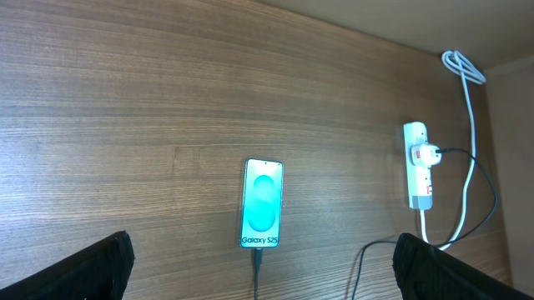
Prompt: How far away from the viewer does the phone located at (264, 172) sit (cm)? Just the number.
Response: 46.2

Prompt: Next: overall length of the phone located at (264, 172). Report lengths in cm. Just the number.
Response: 14.2

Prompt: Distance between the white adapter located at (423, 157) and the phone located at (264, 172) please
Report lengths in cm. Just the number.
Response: 37.5

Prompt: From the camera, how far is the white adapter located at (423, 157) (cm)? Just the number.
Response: 59.4

